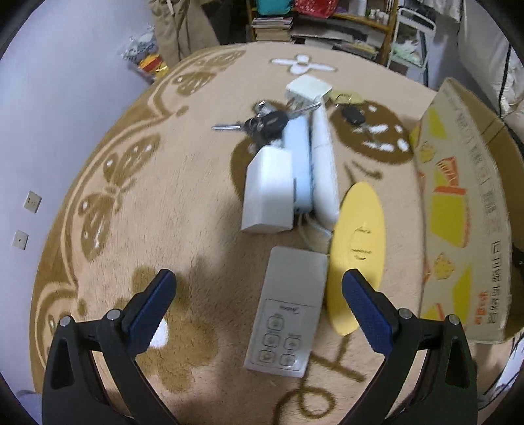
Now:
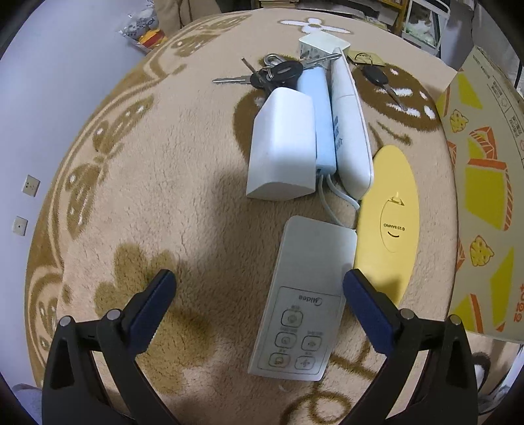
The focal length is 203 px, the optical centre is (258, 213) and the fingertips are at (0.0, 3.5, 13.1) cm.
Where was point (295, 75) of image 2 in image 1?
[281, 125]
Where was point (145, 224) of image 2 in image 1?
[159, 251]
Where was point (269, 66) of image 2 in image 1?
[259, 115]
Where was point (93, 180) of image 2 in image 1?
[107, 209]
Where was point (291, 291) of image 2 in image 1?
[274, 302]
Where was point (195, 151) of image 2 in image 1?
[199, 192]
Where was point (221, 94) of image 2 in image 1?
[220, 141]
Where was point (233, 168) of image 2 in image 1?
[231, 208]
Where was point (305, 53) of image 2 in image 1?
[291, 99]
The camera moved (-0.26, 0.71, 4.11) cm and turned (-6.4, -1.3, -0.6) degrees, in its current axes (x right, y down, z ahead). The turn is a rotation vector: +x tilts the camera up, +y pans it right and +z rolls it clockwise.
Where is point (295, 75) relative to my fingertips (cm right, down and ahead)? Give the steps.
Match in image 1: (281, 125)
Lens distortion: too large to triangulate
Depth ~ 14.1 cm
Right of the camera ~ 3.1 cm
Down from the camera ~ -11.8 cm
Offset = (right, down, depth) - fingertips = (3.1, -11.8, 14.1) - (0.0, 3.5, 13.1) = (3.1, -15.3, 1.0) cm
Between the fingers? no
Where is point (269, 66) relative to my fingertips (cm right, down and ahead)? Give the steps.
Match in image 1: (259, 115)
Lens distortion: too large to triangulate
Depth ~ 15.9 cm
Right of the camera ~ 1.0 cm
Down from the camera ~ -14.4 cm
Offset = (right, down, depth) - fingertips = (1.0, -14.4, 15.9) - (0.0, 3.5, 13.1) = (1.0, -17.9, 2.8) cm
Between the fingers? no
